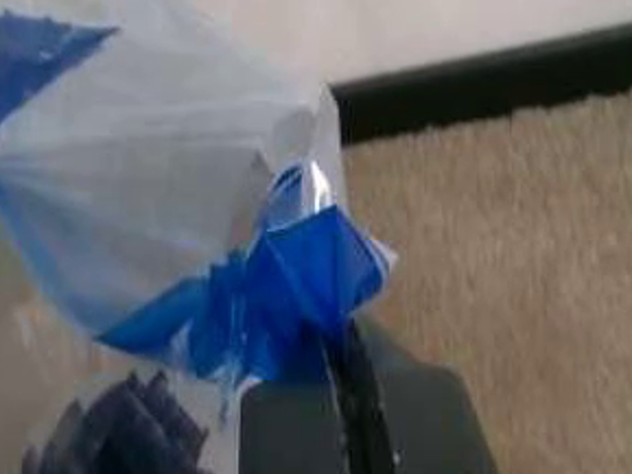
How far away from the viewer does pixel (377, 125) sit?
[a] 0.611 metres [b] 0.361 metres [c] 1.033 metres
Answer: [a]
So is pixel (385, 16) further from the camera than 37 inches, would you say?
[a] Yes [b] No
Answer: [b]
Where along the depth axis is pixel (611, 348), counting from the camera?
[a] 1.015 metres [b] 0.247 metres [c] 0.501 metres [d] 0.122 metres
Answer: [c]
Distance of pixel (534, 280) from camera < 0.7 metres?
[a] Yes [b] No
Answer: [a]
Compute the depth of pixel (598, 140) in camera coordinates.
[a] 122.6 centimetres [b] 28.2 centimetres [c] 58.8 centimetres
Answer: [c]
